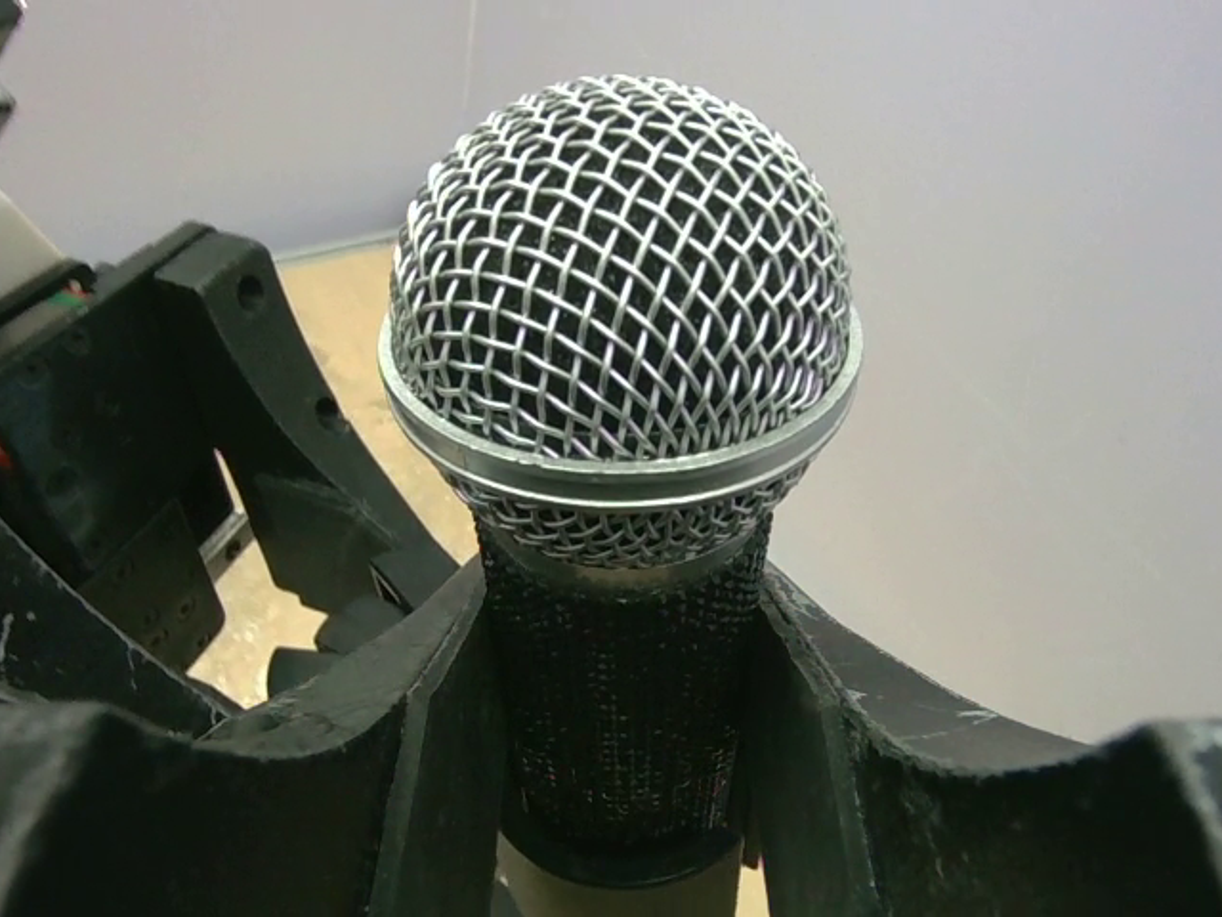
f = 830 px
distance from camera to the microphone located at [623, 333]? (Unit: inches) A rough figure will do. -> 3
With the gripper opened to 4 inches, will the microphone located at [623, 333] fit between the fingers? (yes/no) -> yes
